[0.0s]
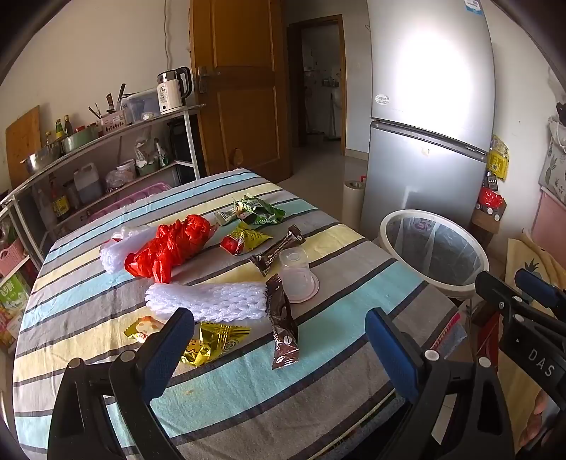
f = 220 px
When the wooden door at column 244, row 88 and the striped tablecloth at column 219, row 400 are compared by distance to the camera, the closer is the striped tablecloth.
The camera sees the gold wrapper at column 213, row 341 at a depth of 0.141 m.
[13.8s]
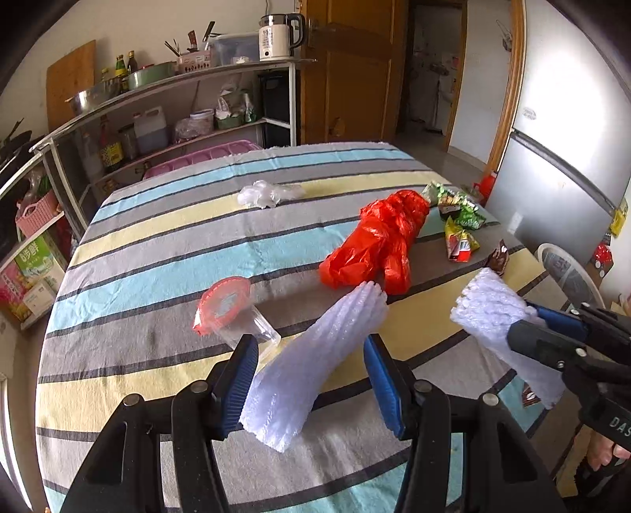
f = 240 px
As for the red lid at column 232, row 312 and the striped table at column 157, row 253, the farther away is the striped table.
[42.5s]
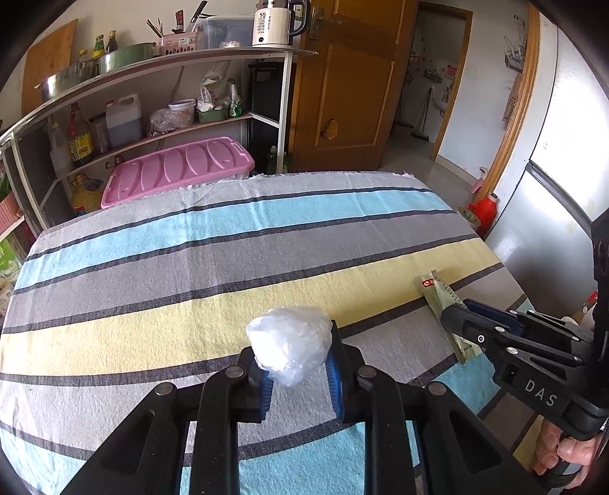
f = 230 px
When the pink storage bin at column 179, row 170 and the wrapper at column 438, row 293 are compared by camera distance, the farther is the pink storage bin.
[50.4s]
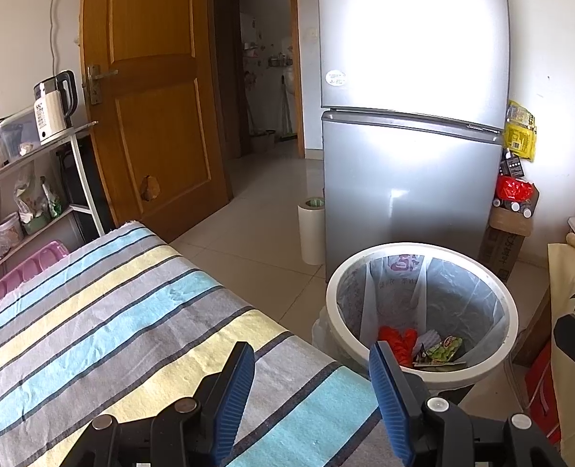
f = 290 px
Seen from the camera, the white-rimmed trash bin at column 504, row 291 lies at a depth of 0.299 m.
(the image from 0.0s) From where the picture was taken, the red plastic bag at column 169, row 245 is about 0.230 m away.
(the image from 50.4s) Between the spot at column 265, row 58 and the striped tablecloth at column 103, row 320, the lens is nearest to the striped tablecloth at column 103, row 320.
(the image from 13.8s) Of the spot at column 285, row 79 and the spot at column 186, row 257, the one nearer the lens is the spot at column 186, row 257.
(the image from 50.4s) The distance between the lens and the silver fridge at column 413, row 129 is 0.640 m.
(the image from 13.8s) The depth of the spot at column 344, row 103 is 1.112 m.
